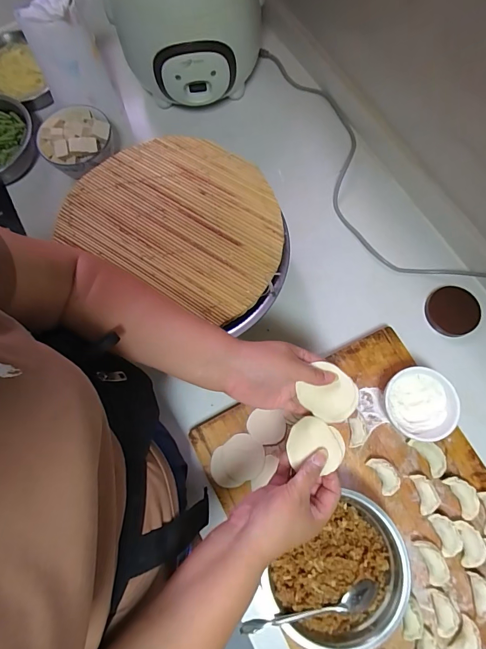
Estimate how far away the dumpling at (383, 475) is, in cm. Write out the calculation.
Edges: (372, 458), (393, 495)
Physical span parallel to the image plane ≈ 5.9 cm
Span in the image = √((393 - 372)² + (495 - 458)²) = 43 px
Focal length ≈ 360 px
Depth = focal length · physical span / span in the image = 360 · 5.9 / 43 = 49.4 cm
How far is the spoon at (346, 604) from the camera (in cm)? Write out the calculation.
Edges: (241, 633), (376, 585)
Physical span parallel to the image plane ≈ 17.0 cm
Span in the image = √((376 - 241)² + (633 - 585)²) = 143 px
Depth = focal length · physical span / span in the image = 360 · 17.0 / 143 = 42.8 cm
